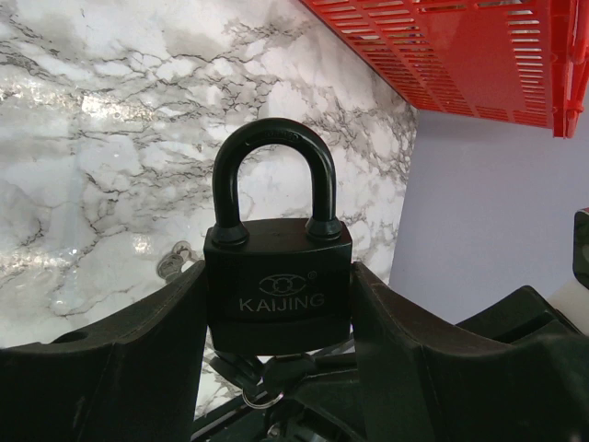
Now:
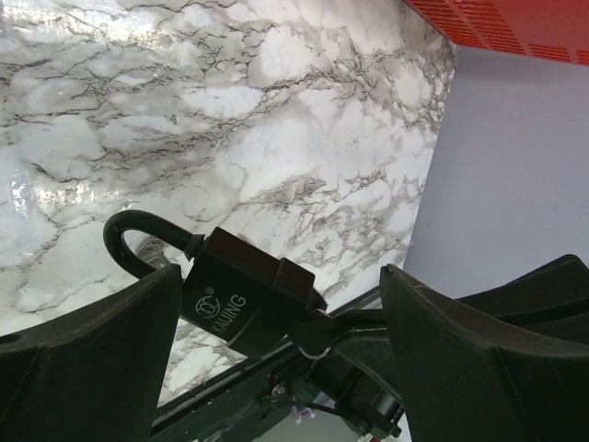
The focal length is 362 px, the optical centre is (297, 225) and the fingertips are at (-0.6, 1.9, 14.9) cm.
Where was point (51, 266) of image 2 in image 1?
[86, 271]
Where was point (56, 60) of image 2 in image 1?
[117, 89]
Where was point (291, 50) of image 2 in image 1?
[291, 100]
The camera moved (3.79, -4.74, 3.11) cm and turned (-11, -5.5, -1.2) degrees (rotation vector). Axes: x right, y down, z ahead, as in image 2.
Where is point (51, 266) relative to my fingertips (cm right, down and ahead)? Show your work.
Same point in image 1: (86, 271)
Lens distortion: small
With the camera's turn undone = (86, 271) rotated by (11, 5.5, 1.2) degrees = (131, 197)
Parallax in x = 131 − 51 = 80 px
Pixels from centre = 131 − 297 = -166 px
Depth = (focal length × move right − pixels from centre × move ahead) ÷ parallax = (362 × 3.79 − (-166) × 3.11) ÷ 80 = (1371.98 − (-516.26)) ÷ 80 = 1888.24 ÷ 80 = 23.6 cm
Right of the camera ≈ -16.3 cm
Down from the camera ≈ 2.7 cm
From the fingertips = (right, down, depth) − fingertips = (-16.3, 2.7, 23.6) − (-0.6, 1.9, 14.9) = (-15.7, 0.8, 8.7) cm
Between the fingers? no
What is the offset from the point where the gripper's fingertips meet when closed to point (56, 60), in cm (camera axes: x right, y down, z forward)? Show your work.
Same point in image 1: (117, 89)
Lens distortion: small
With the camera's turn undone = (117, 89) rotated by (11, 5.5, 1.2) degrees = (147, 7)
Parallax in x = 147 − 56 = 91 px
Pixels from centre = 147 − 297 = -150 px
Depth = (focal length × move right − pixels from centre × move ahead) ÷ parallax = (362 × 3.79 − (-150) × 3.11) ÷ 91 = (1371.98 − (-466.5)) ÷ 91 = 1838.48 ÷ 91 = 20.2 cm
Right of the camera ≈ -13.6 cm
Down from the camera ≈ -9.4 cm
From the fingertips = (right, down, depth) − fingertips = (-13.6, -9.4, 20.2) − (-0.6, 1.9, 14.9) = (-13.0, -11.3, 5.3) cm
Between the fingers? no
